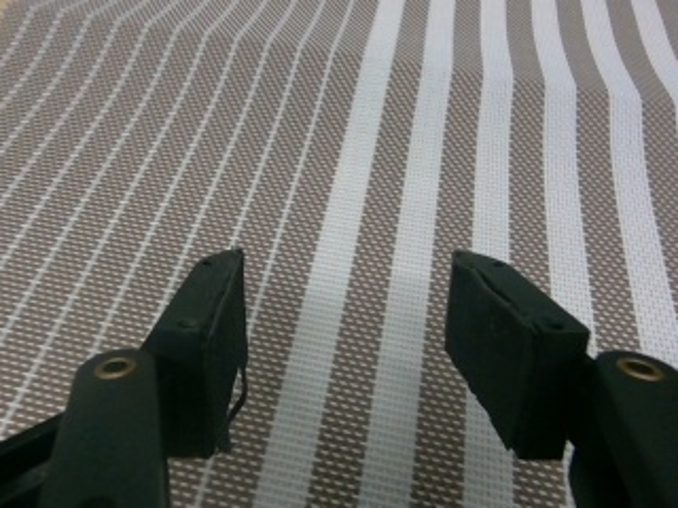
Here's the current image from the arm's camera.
Is the point at (435, 320) or is the point at (498, 214) the farther one from the camera? The point at (498, 214)
Tell me how far into the scene the point at (486, 331) sits, measured from the camera. Answer in m. 0.083 metres
Find the distance between the point at (308, 66) and the camera. Answer in m. 0.180 metres
Please report how much more distance separates the camera from the point at (143, 32) than from the point at (323, 147). Answer in m. 0.027 metres
The point at (522, 473) is how far from the camera? Answer in m. 0.107 metres
